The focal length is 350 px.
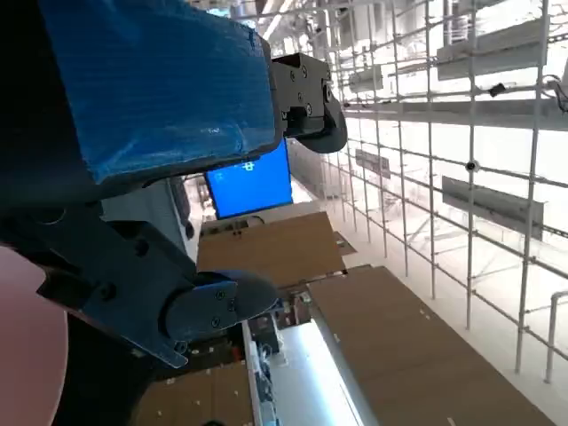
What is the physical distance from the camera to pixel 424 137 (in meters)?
3.320

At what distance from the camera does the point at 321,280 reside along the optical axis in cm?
349.0

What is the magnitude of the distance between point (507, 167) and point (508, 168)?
0.019m

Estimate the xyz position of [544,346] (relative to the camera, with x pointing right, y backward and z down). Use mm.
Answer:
(1883, -2480, 947)

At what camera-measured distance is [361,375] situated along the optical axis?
2308 millimetres

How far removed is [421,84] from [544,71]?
3.959 feet

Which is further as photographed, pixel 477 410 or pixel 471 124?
pixel 471 124

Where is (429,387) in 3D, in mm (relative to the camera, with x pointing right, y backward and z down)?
(907, -2139, 1068)

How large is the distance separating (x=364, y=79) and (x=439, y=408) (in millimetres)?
3331

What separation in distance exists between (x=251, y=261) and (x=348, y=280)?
4.103 ft

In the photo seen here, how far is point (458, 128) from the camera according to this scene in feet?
9.386

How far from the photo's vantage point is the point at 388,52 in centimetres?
352.1

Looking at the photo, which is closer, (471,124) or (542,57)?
(542,57)

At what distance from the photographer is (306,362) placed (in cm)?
297.8

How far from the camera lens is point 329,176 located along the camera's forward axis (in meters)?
5.282

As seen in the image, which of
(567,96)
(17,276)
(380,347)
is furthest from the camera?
(380,347)

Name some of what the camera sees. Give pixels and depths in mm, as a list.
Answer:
- blue screen [250,188]: 1388 mm
- pink bowl [27,355]: 286 mm

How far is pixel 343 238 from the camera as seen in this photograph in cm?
478.2
